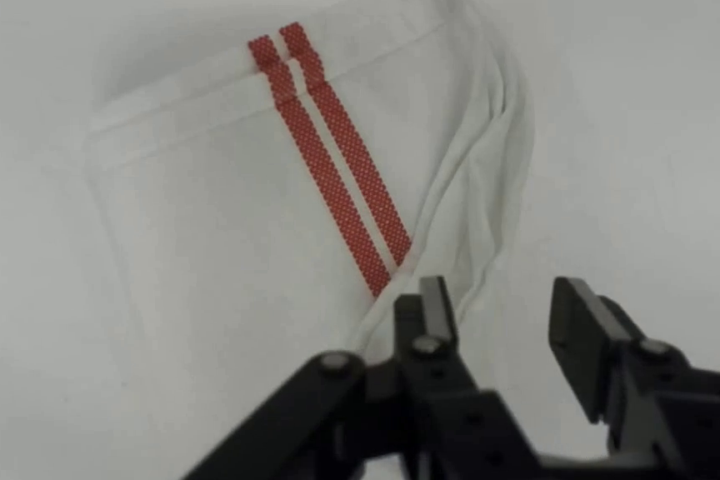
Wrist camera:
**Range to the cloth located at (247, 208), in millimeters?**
244 mm

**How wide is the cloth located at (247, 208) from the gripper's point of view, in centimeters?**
13.0 cm

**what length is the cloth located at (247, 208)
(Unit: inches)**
7.2 in

